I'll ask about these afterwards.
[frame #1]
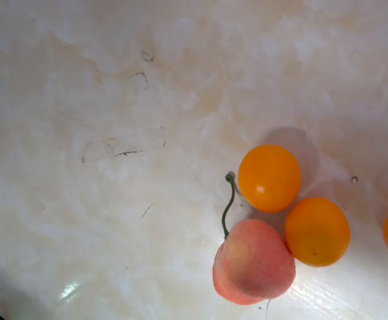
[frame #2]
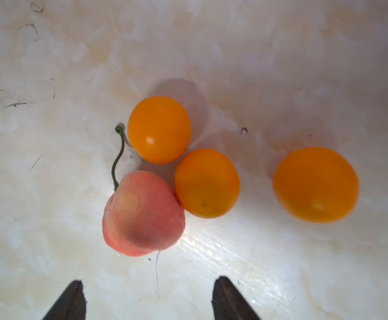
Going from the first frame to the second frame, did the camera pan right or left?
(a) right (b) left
a
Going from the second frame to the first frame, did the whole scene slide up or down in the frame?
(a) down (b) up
a
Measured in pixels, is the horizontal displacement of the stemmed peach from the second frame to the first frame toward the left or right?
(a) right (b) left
a
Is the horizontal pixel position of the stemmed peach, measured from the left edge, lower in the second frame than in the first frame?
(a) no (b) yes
b
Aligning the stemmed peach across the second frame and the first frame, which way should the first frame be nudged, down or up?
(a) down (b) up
b
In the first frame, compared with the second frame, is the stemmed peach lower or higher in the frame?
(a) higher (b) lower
b
